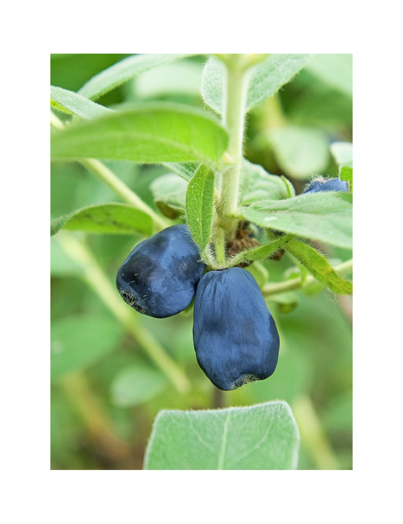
Query: depth of the spot at pixel (209, 346)
Report lengths in mm.
Result: 119mm.
Query: The blue honeyberry fruit at pixel (233, 329) is how far from the camera? Report lengths in mm.
Result: 119mm.
Query: The green leaf at pixel (143, 136) is less than 200mm from camera, true? Answer yes or no.
Result: Yes.
Query: What's the depth to the spot at pixel (242, 62)? Report lengths in mm.
Result: 122mm.
Query: Find the distance between the spot at pixel (175, 439) and the camera. Report lengths in mm.
Result: 144mm.
Query: The blue honeyberry fruit at pixel (233, 329) and the green leaf at pixel (143, 136): distance? Report lengths in mm.
Result: 32mm.
